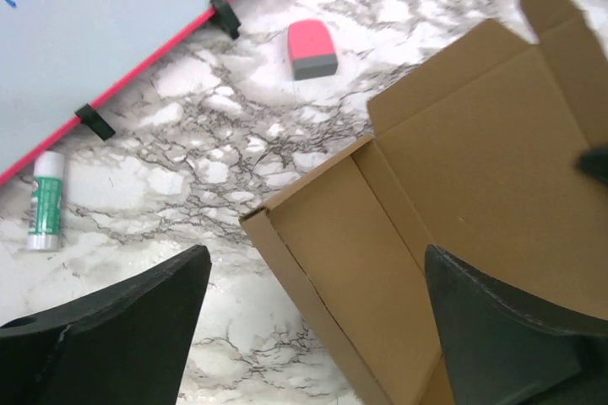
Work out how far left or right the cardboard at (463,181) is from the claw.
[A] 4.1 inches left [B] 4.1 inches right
[B]
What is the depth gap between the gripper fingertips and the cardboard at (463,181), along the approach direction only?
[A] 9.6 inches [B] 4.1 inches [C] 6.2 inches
[B]
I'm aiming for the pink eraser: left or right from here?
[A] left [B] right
[A]
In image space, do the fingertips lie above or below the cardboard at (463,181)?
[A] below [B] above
[A]
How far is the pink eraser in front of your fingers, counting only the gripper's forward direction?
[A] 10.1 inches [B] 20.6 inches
[A]
